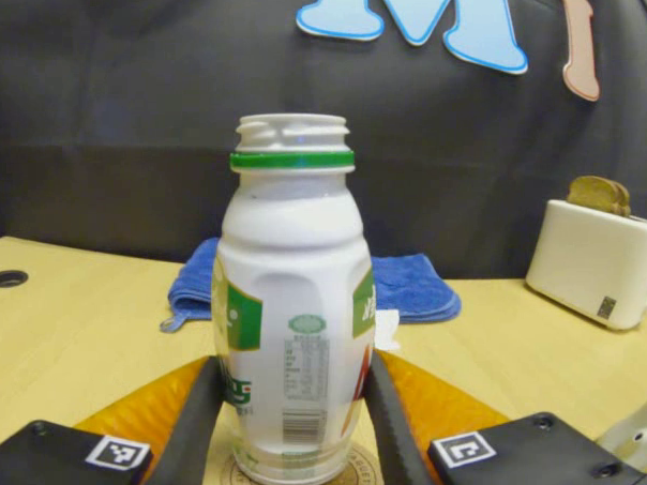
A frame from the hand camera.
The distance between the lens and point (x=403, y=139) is 43.2 cm.
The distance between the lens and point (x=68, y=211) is 42.6 cm.
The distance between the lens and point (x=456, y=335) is 35.6 cm.
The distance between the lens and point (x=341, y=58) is 37.4 cm.
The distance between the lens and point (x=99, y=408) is 18.2 cm.
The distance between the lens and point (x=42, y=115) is 34.8 cm.
